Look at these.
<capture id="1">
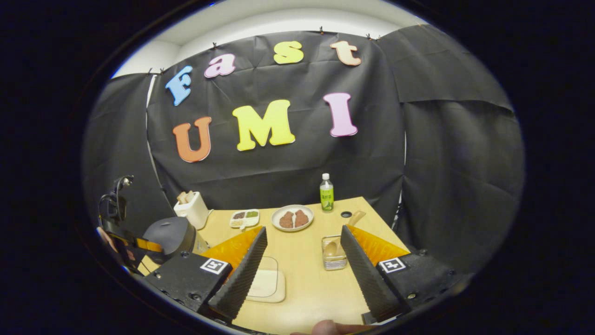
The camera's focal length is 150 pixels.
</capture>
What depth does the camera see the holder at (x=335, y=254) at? 362mm
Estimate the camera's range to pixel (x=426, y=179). 699mm
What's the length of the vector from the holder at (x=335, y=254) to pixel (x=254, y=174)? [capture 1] 691mm
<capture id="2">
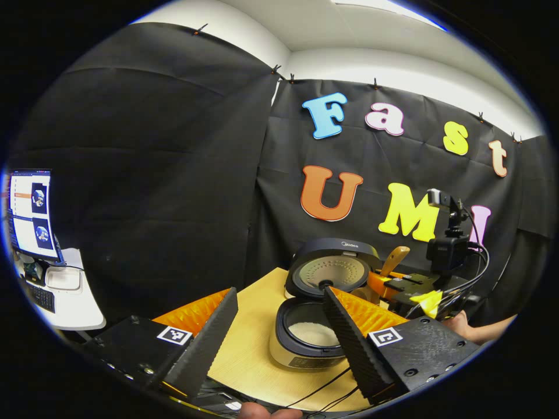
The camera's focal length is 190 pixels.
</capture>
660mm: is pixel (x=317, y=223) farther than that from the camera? yes
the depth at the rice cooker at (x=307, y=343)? 269mm
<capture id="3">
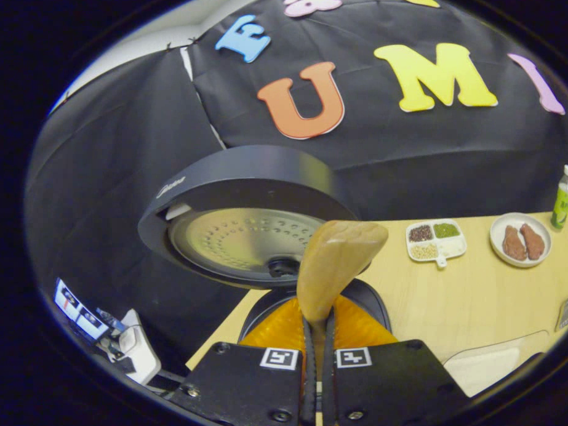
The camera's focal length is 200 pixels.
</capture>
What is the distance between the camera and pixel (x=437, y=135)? 431mm
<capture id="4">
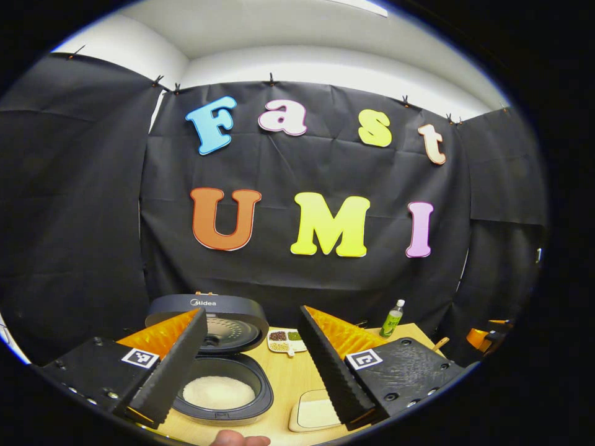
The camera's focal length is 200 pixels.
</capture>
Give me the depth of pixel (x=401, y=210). 821mm
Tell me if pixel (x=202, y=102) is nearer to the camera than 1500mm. yes
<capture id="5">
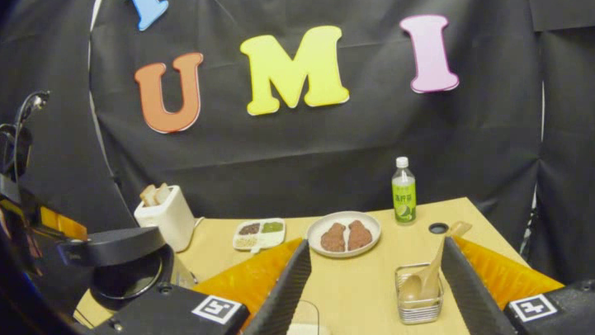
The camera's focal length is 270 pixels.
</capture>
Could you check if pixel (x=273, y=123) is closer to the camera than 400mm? no
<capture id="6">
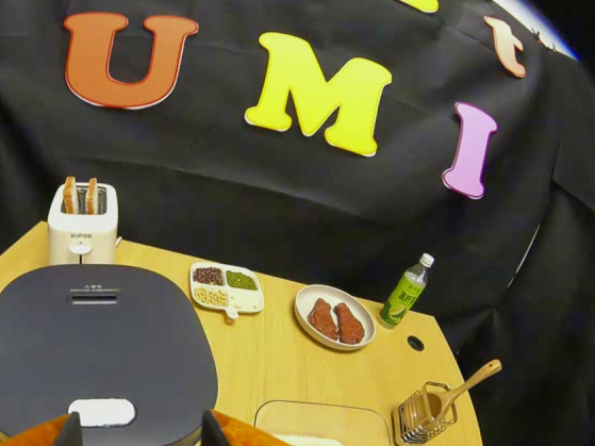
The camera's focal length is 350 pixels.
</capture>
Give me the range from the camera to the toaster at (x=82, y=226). 429mm
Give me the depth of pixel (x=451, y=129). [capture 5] 803mm
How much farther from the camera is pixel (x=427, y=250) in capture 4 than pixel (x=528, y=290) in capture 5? 721mm
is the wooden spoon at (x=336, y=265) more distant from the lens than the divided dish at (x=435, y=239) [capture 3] no
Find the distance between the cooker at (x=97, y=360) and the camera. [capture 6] 199mm
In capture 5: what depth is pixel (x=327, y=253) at 619mm
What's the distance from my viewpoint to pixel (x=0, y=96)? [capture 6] 536mm
